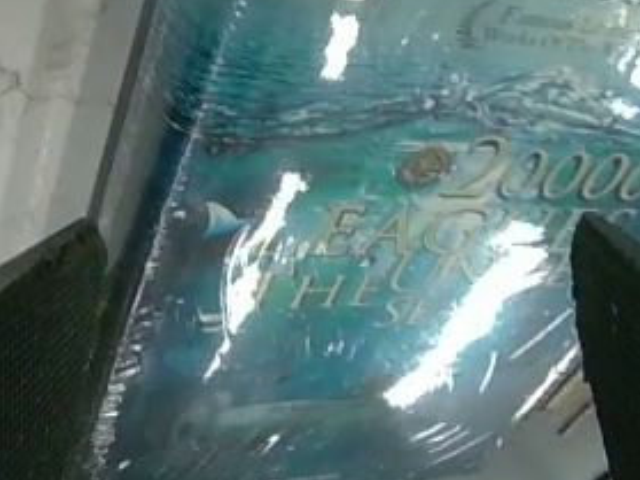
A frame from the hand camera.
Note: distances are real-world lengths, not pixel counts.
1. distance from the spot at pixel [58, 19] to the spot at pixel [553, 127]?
10.5 cm
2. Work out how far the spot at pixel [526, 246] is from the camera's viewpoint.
22.5 cm
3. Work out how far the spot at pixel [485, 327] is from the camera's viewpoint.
24.9 cm
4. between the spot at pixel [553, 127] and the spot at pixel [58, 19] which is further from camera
the spot at pixel [553, 127]
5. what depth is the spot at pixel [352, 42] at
15.9 cm
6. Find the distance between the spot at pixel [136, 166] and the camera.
18.0 cm
